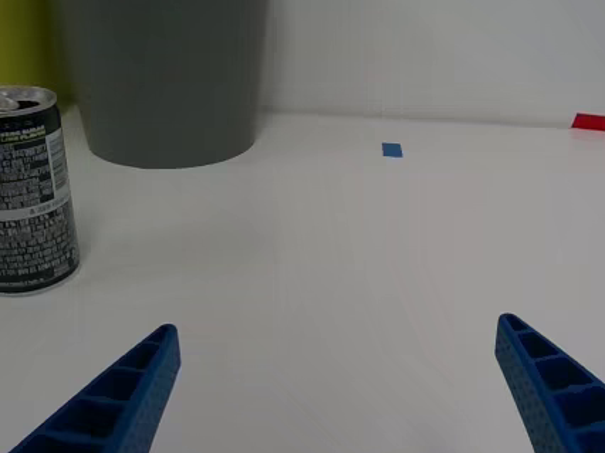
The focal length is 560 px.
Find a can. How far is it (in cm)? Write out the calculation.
Pixel: (36, 212)
Edge pixels: (39, 88), (39, 288)
Span in pixels = 288 − 88 = 200 px
Physical span ≈ 10.9 cm
Depth = focal length × physical span ÷ span in pixels = 560 × 10.9 ÷ 200 = 30.5 cm
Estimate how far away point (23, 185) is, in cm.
28.0
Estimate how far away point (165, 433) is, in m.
0.226
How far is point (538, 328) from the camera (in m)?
0.304
